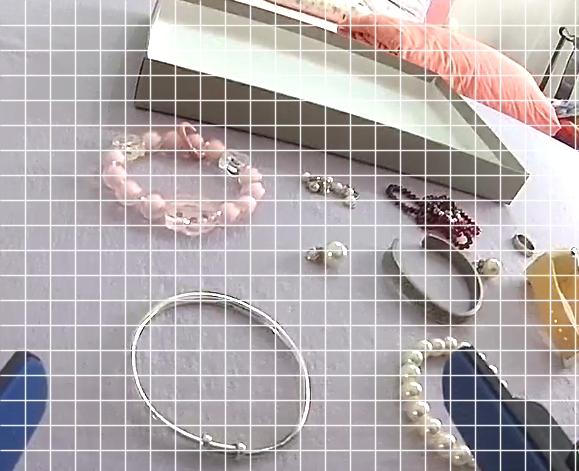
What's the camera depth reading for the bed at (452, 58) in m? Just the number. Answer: 1.314
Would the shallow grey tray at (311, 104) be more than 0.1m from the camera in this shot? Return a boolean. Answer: True
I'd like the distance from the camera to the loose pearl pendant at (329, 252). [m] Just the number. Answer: 0.241
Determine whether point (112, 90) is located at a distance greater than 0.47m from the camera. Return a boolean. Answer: False
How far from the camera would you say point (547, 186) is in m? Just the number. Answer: 0.504
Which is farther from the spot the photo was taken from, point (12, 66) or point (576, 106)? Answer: point (576, 106)
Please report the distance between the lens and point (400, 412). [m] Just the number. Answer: 0.191
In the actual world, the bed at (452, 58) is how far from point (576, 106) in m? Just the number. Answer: 1.556
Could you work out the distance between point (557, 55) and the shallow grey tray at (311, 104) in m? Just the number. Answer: 2.699
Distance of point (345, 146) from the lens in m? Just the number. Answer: 0.329
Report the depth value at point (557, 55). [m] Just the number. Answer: 2.305
